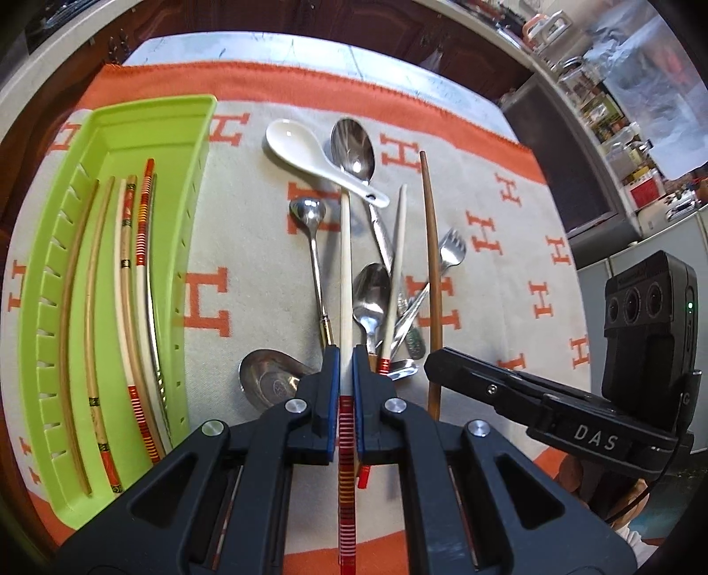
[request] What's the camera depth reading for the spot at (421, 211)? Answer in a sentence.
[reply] Its depth is about 223 mm.
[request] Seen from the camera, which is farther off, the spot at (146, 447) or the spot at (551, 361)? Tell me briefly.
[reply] The spot at (551, 361), I'd say.
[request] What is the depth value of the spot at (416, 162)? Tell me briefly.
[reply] Looks like 242 mm.
